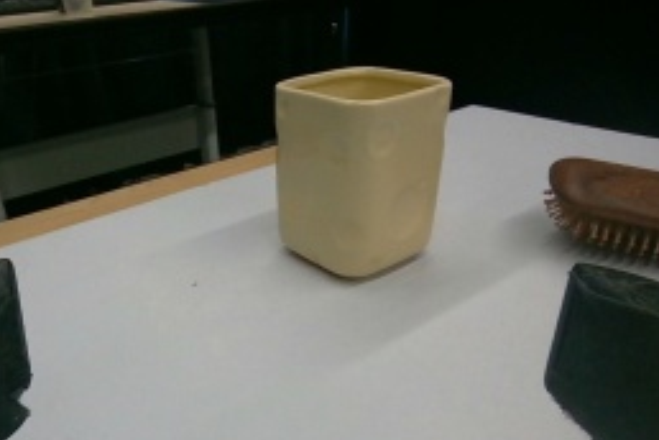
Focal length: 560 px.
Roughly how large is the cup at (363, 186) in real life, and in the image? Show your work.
Physical size ≈ 13.8 cm
Edges: (363, 67), (363, 275)
Size in pixels = 275 − 67 = 208 px
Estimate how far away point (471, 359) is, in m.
0.280
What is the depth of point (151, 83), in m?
2.065
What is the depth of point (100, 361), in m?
0.292
